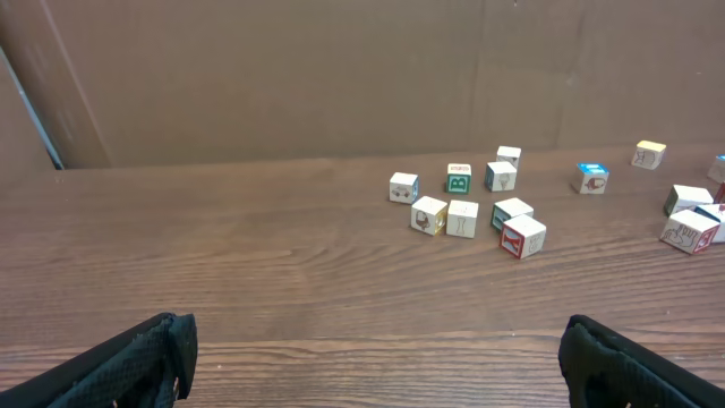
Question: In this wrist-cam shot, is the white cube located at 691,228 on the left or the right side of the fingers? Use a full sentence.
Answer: Measured against the claw, the white cube located at 691,228 lies right.

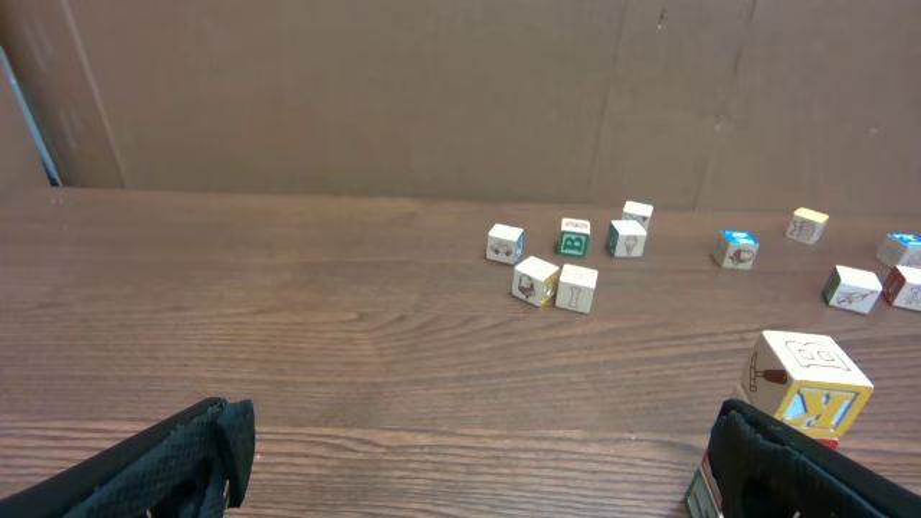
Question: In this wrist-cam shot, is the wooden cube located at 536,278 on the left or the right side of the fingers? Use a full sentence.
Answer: Measured against the claw, the wooden cube located at 536,278 lies right.

